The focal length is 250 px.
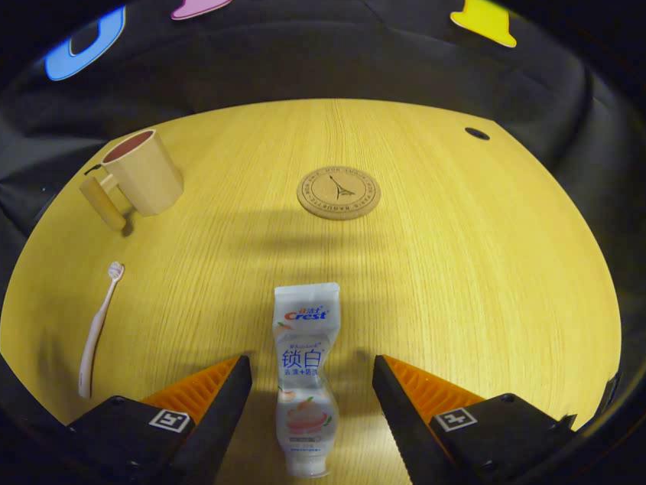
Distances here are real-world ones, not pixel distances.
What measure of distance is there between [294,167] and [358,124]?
183 millimetres

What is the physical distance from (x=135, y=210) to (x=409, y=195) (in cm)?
36.3

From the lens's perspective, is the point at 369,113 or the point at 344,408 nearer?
the point at 344,408

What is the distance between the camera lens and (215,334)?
17.3cm

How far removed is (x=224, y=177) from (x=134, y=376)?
0.29 m

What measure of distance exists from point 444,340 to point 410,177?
22.4 centimetres

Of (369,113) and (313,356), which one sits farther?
(369,113)

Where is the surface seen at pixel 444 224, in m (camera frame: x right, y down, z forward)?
(0.133, -0.024, 0.246)

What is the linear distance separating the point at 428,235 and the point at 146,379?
1.025ft

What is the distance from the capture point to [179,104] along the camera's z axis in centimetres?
43.2

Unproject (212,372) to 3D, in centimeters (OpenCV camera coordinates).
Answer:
(-6.4, 8.5, 11.3)

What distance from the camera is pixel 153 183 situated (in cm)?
23.0

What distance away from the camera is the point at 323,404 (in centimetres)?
11.7

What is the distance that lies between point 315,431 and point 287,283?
13.5 cm

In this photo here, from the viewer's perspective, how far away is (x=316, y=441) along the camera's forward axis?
101 mm

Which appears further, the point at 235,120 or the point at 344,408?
the point at 235,120

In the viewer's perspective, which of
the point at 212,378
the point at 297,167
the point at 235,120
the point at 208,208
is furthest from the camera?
the point at 235,120

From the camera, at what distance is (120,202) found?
0.28 m

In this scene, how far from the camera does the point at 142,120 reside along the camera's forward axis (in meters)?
0.45

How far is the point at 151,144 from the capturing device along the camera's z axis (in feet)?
0.66

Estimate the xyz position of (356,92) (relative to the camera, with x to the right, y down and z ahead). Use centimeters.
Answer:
(8.0, -38.2, 45.3)

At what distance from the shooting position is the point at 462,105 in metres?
0.44

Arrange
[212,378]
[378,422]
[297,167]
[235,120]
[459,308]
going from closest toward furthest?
[212,378] → [378,422] → [459,308] → [297,167] → [235,120]
